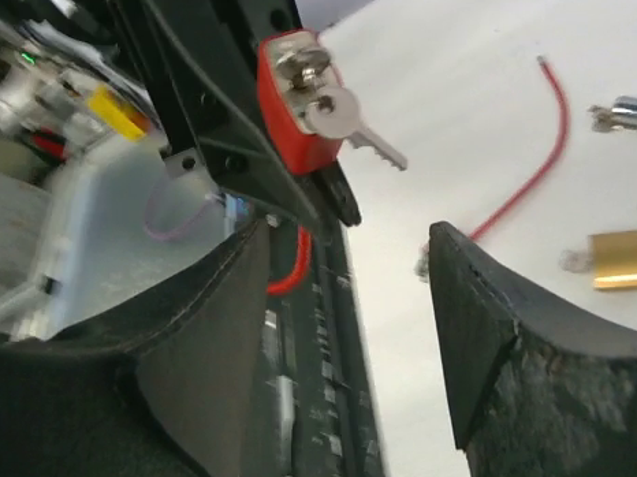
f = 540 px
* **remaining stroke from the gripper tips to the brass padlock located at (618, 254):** 13.9 cm
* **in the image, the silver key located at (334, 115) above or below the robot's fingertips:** above
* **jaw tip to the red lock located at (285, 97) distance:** 4.1 cm
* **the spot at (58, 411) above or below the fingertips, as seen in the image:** below
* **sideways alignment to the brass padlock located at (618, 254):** right 21.6 cm
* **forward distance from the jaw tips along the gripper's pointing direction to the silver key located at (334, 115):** 2.3 cm
